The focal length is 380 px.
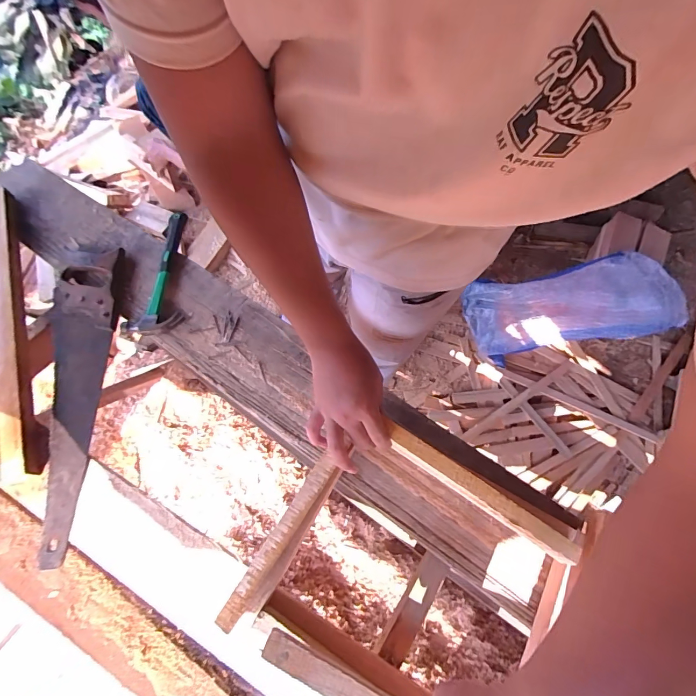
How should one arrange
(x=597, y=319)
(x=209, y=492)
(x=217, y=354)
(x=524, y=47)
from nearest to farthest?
(x=524, y=47)
(x=217, y=354)
(x=209, y=492)
(x=597, y=319)

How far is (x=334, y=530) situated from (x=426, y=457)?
0.504 metres

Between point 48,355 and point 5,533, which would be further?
point 48,355

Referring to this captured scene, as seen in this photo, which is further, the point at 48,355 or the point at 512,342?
the point at 512,342

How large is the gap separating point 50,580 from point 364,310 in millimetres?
585

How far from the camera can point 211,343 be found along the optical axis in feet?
2.079

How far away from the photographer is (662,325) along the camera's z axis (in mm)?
1084

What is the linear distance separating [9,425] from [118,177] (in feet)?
4.721

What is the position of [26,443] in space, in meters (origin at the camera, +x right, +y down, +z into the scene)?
(-0.468, 0.139, 0.551)

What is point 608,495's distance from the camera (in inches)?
44.73

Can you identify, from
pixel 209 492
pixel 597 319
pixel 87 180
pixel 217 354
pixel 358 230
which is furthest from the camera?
pixel 87 180

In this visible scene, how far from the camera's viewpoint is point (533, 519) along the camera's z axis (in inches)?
17.73

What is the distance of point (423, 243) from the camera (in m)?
0.481

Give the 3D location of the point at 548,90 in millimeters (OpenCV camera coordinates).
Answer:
(101, -129, 190)

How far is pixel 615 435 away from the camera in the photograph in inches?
46.49

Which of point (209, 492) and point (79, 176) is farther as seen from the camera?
point (79, 176)

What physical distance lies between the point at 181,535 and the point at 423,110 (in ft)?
1.842

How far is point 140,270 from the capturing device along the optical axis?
0.692m

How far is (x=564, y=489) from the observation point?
1.120 meters

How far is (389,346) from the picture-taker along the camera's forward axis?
79.1 centimetres

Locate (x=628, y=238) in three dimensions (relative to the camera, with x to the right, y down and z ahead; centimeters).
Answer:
(93.7, -36.7, 126.4)

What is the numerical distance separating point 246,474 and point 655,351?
4.609 ft

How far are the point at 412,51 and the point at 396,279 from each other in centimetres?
33.7
